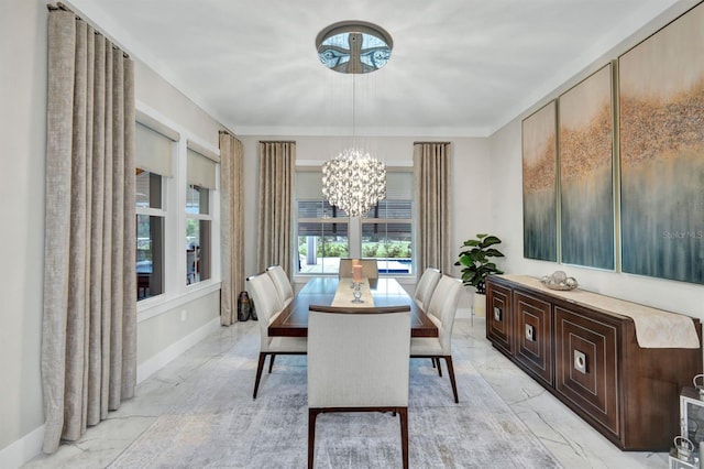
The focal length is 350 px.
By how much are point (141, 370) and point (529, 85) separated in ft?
15.5

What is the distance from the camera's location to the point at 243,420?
238 cm

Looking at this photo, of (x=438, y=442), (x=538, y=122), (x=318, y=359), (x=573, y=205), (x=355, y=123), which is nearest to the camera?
(x=318, y=359)

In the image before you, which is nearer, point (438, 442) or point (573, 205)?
point (438, 442)

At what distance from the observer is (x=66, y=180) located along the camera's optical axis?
2.06 metres

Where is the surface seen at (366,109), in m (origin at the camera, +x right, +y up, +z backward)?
(0.19, 1.60, -4.45)

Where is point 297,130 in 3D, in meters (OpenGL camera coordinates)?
(-0.82, 1.57, -5.26)

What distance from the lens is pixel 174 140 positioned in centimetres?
361

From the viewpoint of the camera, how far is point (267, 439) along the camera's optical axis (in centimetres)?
214

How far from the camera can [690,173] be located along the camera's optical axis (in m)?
2.06

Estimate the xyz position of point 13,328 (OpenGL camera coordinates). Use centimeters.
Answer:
(-184, -51, -189)

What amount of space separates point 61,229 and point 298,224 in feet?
12.0

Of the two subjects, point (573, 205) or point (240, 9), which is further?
point (573, 205)

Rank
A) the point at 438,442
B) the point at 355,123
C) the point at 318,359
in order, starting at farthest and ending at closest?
the point at 355,123, the point at 438,442, the point at 318,359

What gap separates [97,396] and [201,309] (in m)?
1.94

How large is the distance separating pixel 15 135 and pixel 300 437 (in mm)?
2369

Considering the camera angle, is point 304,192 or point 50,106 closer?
point 50,106

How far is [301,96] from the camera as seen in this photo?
4.03 m

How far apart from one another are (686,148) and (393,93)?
8.64 feet

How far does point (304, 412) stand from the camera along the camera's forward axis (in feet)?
8.11

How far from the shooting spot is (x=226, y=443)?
211 cm

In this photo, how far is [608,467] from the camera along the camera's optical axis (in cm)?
190

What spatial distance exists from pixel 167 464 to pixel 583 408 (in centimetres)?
264
